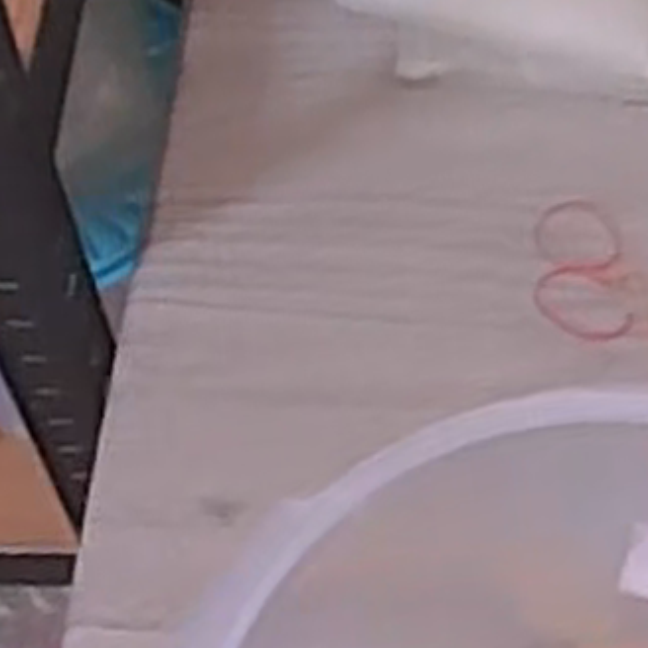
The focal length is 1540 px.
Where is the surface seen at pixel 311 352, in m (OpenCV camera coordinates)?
(-0.005, 0.011, 0.617)

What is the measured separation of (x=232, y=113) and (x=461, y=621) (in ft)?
0.841

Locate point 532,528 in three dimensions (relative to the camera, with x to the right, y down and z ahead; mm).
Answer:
(74, 73, 554)

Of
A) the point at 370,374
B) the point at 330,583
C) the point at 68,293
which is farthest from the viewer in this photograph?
the point at 68,293

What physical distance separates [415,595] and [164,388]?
13.5 centimetres

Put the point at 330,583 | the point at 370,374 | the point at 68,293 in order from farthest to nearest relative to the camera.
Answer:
the point at 68,293
the point at 370,374
the point at 330,583

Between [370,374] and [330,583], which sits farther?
[370,374]

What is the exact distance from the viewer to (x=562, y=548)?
554 millimetres

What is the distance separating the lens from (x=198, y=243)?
2.138 feet

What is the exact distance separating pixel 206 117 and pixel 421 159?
3.88 inches

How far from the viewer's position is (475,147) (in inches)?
26.28

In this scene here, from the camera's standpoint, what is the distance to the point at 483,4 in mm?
686

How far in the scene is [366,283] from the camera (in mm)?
637

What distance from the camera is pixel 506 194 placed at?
65.6 centimetres

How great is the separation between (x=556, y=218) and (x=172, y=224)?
0.532 feet

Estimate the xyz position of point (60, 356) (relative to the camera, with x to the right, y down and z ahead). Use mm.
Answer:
(-117, 14, 699)

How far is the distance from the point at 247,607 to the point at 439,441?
6.4 cm

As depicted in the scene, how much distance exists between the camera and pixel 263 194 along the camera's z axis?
665 millimetres

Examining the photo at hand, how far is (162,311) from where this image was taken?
636 mm

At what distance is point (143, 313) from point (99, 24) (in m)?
0.190

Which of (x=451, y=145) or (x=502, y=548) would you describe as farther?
(x=451, y=145)

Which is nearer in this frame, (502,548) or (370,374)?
(502,548)

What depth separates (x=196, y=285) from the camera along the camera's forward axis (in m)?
0.640
